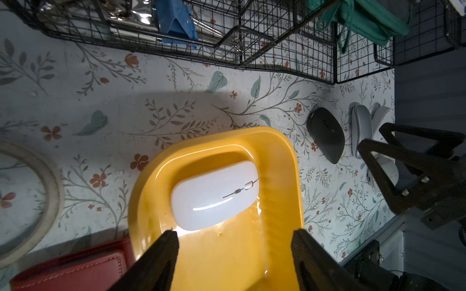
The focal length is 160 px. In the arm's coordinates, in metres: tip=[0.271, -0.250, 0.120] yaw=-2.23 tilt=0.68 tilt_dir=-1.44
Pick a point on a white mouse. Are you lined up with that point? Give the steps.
White mouse: pixel (212, 196)
Where the gripper would land if lowered straight down: (192, 198)
Gap right in the picture ~ 0.021 m
Gap up in the picture ~ 0.000 m
Picture right, in the arm's axes = (cos(yaw), sin(yaw)) = (cos(-2.23), sin(-2.23)) = (-0.612, -0.790)
Picture up, in the arm's axes = (-sin(yaw), cos(yaw)) = (0.790, -0.612)
Move = gap right * picture right + gap up * picture up = 0.021 * (-0.612, -0.790) + 0.000 * (0.790, -0.612) = (-0.013, -0.017) m
New position = tip + move = (0.271, -0.250) + (-0.013, -0.017) = (0.258, -0.267) m
Distance to move = sqrt((-0.013)**2 + (-0.017)**2) = 0.021 m
Lined up (within 0.02 m)? 0.021 >= 0.02, so no
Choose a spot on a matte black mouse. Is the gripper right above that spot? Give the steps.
Matte black mouse: pixel (324, 127)
Where the gripper would land if lowered straight down: (192, 198)
Gap right in the picture ~ 0.228 m
Gap up in the picture ~ 0.077 m
Picture right, in the arm's axes = (cos(yaw), sin(yaw)) = (cos(-2.23), sin(-2.23)) = (-0.612, -0.790)
Picture up, in the arm's axes = (-sin(yaw), cos(yaw)) = (0.790, -0.612)
Move = gap right * picture right + gap up * picture up = 0.228 * (-0.612, -0.790) + 0.077 * (0.790, -0.612) = (-0.079, -0.227) m
New position = tip + move = (0.271, -0.250) + (-0.079, -0.227) = (0.192, -0.477) m
Distance to move = sqrt((-0.079)**2 + (-0.227)**2) = 0.240 m
Lined up (within 0.02 m)? 0.240 >= 0.02, so no
